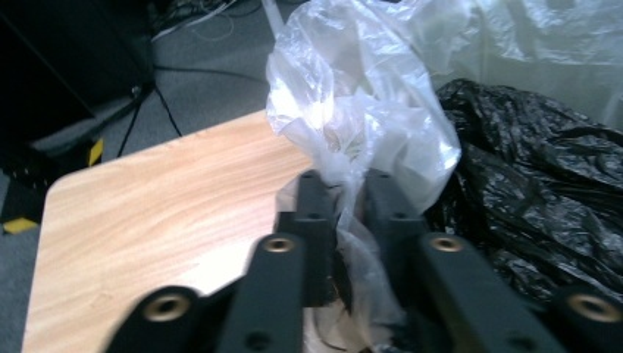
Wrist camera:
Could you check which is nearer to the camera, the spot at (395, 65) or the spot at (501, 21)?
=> the spot at (395, 65)
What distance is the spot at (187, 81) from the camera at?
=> 1.405m
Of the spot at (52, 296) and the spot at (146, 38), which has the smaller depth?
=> the spot at (52, 296)
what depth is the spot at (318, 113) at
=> 0.120m
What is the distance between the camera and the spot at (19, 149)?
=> 1.106m
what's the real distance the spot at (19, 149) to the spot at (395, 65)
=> 1.438m
